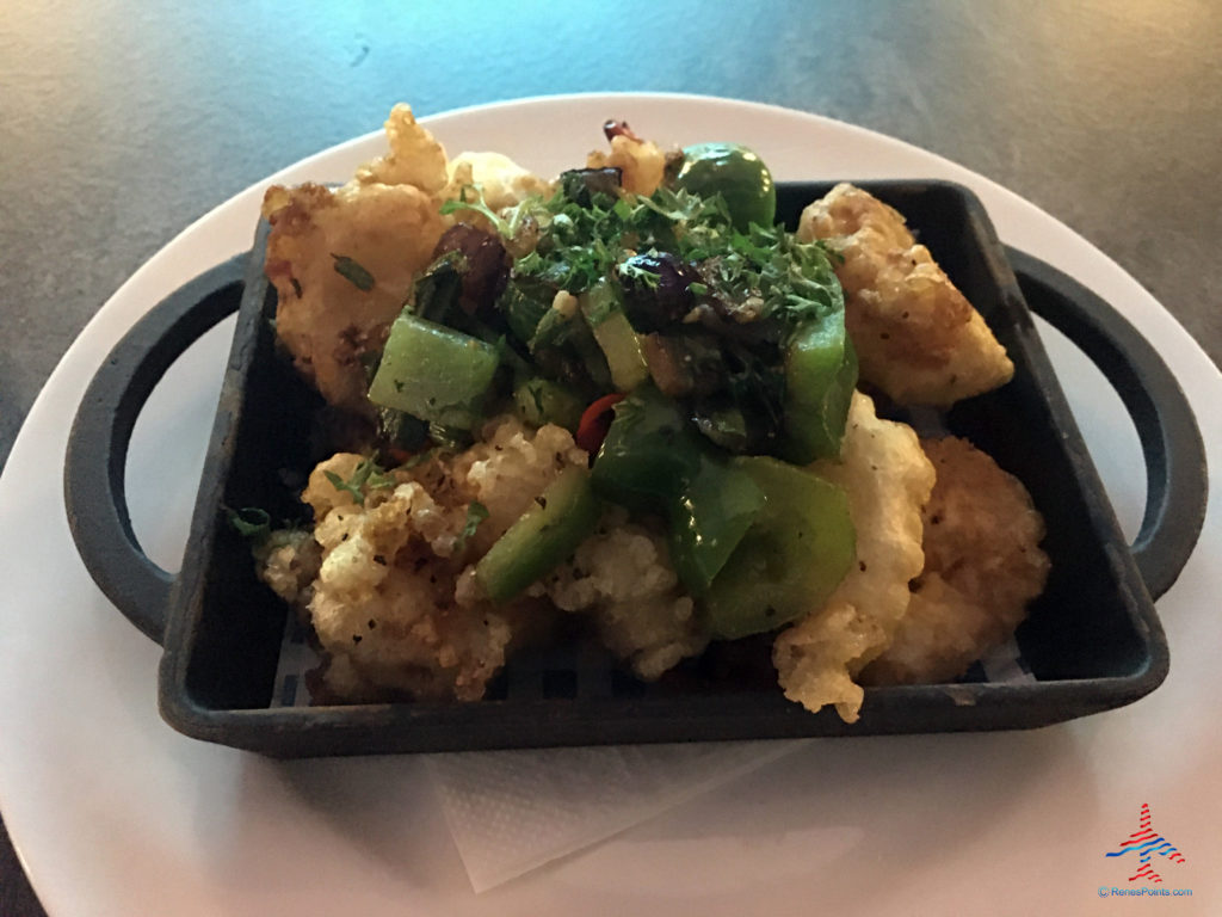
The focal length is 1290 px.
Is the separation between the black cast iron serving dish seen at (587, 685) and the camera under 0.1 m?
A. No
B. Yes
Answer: A.
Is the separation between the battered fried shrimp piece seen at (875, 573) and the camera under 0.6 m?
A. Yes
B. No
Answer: A.
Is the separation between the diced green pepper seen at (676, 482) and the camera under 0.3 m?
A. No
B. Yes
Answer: B.
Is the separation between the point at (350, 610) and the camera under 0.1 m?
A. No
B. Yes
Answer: A.
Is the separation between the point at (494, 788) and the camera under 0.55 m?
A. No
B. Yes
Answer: B.
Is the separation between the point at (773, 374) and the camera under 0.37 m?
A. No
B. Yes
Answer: B.
